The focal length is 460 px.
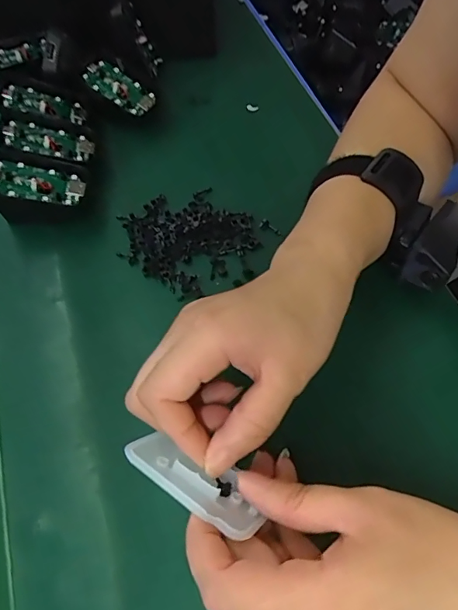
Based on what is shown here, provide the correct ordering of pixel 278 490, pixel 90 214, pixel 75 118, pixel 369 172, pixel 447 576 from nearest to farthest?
pixel 447 576
pixel 278 490
pixel 369 172
pixel 90 214
pixel 75 118

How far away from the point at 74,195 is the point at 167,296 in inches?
4.09

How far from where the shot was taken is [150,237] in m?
0.345

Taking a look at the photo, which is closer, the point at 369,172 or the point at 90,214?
the point at 369,172

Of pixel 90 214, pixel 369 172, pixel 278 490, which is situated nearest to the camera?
pixel 278 490

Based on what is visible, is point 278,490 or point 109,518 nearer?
point 278,490

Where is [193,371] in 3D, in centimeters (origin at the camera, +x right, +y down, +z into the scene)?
(-1.5, 2.9, 20.0)

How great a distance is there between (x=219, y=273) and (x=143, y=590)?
0.648 feet

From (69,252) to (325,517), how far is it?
0.250m

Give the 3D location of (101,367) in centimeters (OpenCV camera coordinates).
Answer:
(-7.9, 3.9, 28.9)

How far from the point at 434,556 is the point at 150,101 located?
15.23 inches

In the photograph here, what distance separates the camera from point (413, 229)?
0.949 ft

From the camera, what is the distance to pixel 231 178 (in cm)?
46.4

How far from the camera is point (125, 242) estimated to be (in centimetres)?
34.3

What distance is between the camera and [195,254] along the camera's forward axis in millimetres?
337

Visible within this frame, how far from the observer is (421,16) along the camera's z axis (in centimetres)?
29.8

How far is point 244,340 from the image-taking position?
202 millimetres

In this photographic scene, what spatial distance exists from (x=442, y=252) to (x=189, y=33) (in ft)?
1.538

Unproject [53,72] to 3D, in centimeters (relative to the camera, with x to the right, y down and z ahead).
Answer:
(-14.1, -18.7, 39.4)

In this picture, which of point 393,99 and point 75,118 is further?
point 75,118

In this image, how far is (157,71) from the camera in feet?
1.489

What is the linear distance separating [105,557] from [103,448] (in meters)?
0.056

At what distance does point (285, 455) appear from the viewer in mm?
235
